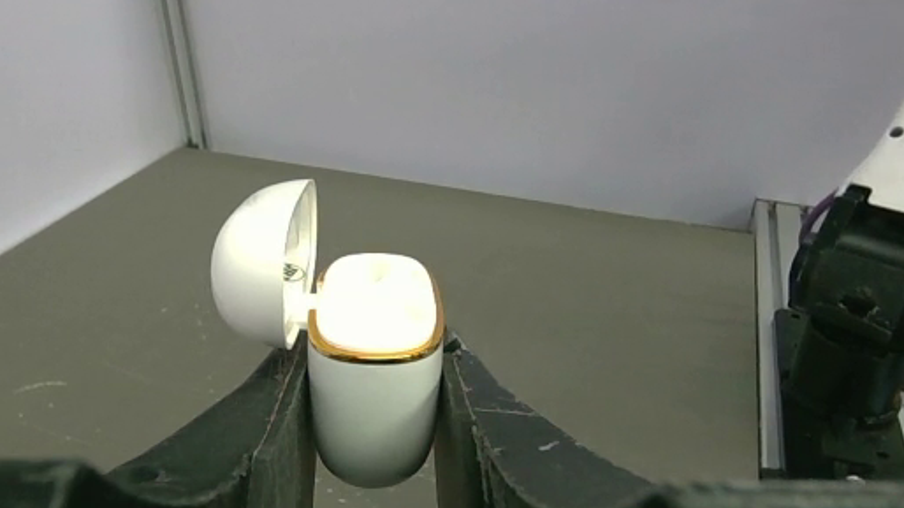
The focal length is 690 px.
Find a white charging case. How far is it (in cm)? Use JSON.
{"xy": [371, 317], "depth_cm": 11.5}
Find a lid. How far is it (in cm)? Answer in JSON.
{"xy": [262, 264], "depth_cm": 11.6}
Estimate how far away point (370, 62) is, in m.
0.829
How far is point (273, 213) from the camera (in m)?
0.123
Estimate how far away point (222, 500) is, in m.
0.063
